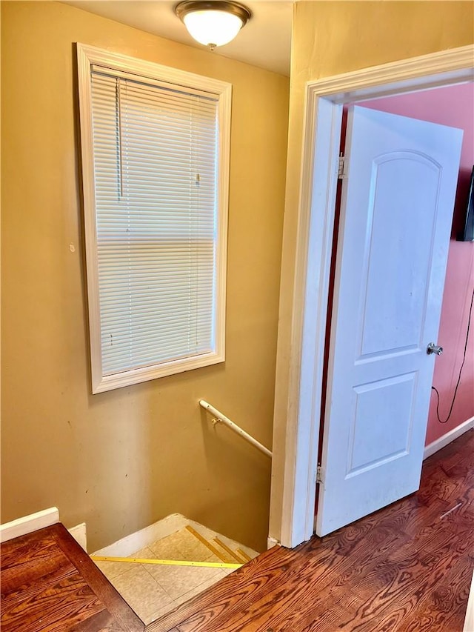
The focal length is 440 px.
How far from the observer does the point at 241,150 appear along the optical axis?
259 centimetres

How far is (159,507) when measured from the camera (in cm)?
262

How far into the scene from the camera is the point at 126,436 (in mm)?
2393

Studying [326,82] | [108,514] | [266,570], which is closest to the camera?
[326,82]

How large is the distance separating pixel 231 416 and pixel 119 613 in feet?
4.43

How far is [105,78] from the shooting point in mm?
2002

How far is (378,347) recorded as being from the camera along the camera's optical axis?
2.23 metres

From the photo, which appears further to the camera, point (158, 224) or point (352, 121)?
point (158, 224)

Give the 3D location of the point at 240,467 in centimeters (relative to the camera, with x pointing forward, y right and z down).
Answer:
(302, 2, 104)

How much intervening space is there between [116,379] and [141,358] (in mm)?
176

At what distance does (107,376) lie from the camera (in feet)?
7.41

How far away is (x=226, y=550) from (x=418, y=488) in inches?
49.8

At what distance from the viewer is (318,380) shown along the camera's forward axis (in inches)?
80.5

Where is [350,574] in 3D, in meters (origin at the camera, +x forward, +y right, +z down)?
(2.01, 0.52, 1.18)

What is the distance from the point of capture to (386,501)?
2500mm

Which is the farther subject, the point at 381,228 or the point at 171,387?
the point at 171,387

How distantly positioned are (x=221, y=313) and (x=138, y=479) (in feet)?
3.47

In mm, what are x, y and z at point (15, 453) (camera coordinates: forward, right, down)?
(2021, -1016, 628)

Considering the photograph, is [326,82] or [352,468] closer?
[326,82]

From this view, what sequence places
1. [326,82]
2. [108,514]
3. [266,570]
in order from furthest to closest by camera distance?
[108,514], [266,570], [326,82]

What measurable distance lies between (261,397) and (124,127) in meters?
1.89

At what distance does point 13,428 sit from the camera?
2.00 m

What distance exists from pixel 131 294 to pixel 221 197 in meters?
0.77
